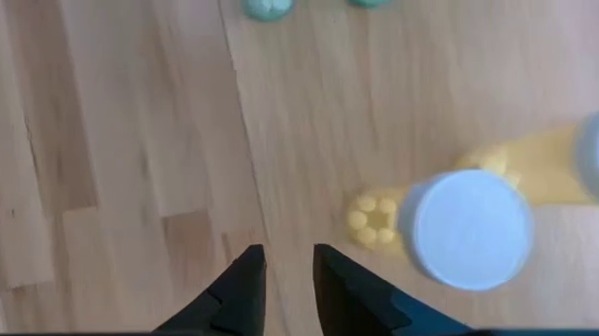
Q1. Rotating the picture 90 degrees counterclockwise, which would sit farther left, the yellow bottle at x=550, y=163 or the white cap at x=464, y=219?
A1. The yellow bottle

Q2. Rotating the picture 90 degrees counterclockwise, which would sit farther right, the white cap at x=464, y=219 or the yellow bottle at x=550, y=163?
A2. The white cap

